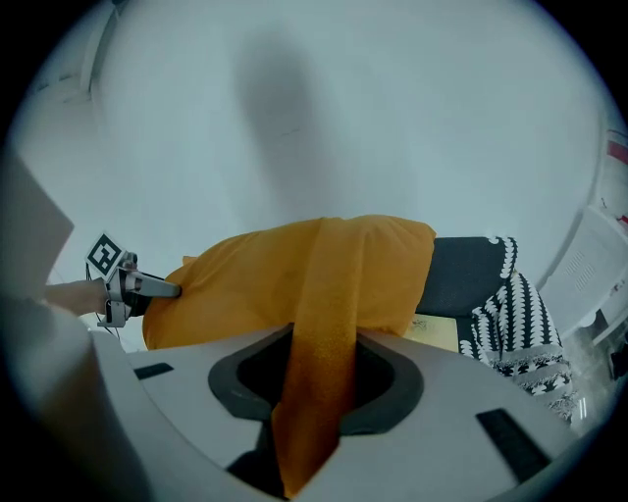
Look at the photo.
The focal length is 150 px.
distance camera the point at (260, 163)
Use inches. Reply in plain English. The point at (260, 163) sits about 16.1 inches away.
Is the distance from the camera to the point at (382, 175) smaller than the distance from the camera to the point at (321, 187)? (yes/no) Yes.
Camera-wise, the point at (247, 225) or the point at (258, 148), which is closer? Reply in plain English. The nearer one is the point at (258, 148).
